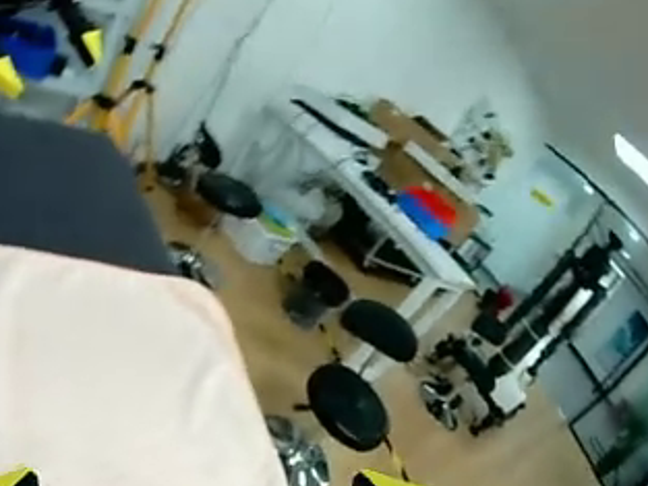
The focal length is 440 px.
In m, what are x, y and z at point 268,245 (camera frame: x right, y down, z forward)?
(-0.278, 0.010, 2.172)

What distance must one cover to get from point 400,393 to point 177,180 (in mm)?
1700

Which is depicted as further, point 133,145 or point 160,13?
point 133,145

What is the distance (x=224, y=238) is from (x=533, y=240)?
375.6 centimetres

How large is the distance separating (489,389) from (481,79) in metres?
2.566

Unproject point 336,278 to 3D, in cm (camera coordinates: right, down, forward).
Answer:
(5.9, 16.4, 208.0)

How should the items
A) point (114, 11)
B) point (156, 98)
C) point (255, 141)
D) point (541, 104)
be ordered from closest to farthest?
point (114, 11) → point (156, 98) → point (255, 141) → point (541, 104)

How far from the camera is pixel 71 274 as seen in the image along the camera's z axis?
1.362 ft

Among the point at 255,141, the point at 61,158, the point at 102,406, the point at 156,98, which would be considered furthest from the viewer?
the point at 255,141

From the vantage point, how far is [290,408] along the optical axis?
5.139ft

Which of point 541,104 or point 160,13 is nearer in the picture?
point 160,13

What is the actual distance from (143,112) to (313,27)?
44.88 inches

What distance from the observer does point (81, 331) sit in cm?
36.8

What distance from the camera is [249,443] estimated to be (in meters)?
0.391

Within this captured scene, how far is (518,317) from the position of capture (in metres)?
2.609

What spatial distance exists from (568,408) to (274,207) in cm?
383.8

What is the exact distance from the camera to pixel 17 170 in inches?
20.20

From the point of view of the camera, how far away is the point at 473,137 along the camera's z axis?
3.842m

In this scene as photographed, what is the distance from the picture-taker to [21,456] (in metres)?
0.234

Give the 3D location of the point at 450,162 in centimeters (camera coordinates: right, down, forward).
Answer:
(94.5, -60.8, 309.8)

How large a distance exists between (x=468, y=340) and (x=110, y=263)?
2650mm

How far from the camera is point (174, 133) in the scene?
7.667ft

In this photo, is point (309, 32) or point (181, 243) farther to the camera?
point (309, 32)
